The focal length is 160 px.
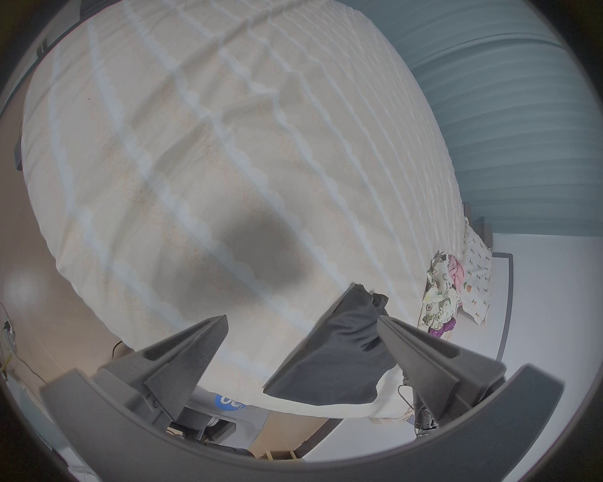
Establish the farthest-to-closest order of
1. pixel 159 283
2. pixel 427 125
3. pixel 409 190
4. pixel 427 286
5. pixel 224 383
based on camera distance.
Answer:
1. pixel 427 125
2. pixel 427 286
3. pixel 409 190
4. pixel 224 383
5. pixel 159 283

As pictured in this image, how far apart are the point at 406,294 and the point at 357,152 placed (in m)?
0.340

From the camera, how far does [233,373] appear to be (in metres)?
0.145

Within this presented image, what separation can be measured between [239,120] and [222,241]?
130 millimetres

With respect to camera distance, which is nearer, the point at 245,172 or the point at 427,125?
the point at 245,172

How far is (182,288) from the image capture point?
124 millimetres

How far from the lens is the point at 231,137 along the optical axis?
0.141 meters

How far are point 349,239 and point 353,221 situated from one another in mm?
29

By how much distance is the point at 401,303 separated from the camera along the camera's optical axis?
336 mm

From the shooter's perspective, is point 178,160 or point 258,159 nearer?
point 178,160

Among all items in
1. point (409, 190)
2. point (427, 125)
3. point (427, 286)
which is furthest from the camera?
point (427, 125)

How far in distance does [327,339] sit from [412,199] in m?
0.376

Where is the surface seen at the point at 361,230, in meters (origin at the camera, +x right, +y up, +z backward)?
(0.094, 0.016, -0.245)

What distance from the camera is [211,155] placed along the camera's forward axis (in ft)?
0.432

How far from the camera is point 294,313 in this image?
18.6 centimetres

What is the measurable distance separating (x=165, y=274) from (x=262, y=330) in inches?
4.50

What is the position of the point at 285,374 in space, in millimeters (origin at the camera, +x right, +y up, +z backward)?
(-19, -164, -166)

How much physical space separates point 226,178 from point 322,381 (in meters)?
0.293

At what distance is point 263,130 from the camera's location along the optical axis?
15.8 centimetres

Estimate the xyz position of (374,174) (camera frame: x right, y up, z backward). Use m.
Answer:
(0.132, 0.121, -0.264)

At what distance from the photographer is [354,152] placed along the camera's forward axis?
0.774ft

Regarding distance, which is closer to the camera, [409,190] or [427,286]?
[409,190]

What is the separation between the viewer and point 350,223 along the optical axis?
0.759 ft
